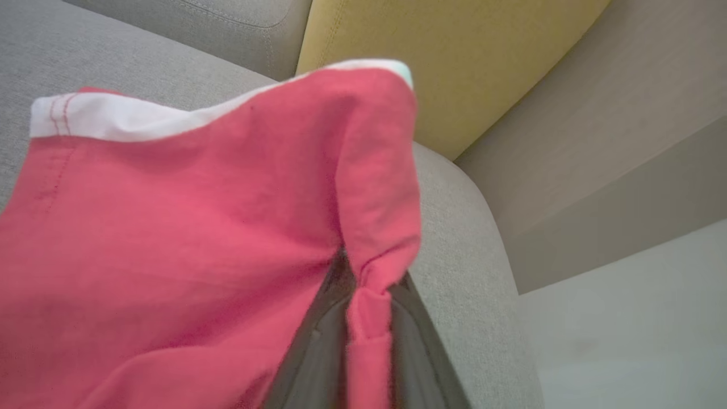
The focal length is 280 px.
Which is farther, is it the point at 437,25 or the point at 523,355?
the point at 437,25

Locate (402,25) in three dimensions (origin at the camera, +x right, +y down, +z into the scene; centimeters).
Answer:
(4.4, -22.7, 30.9)

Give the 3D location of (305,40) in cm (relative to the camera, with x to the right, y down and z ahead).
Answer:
(-8.1, -25.9, 38.2)

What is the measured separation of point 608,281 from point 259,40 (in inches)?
26.86

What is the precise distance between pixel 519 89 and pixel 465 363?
0.365 m

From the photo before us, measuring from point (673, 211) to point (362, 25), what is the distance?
0.443 metres

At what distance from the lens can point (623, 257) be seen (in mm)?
457

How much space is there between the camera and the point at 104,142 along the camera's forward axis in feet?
0.439

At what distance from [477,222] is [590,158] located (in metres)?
0.149

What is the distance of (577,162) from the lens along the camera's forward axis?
33.5 cm

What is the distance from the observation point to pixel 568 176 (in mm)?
343

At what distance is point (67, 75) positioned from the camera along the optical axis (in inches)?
7.21

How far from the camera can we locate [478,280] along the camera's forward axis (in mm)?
285

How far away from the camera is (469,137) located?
17.85 inches

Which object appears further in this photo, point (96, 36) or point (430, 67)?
point (430, 67)

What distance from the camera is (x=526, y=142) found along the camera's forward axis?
40.1 cm
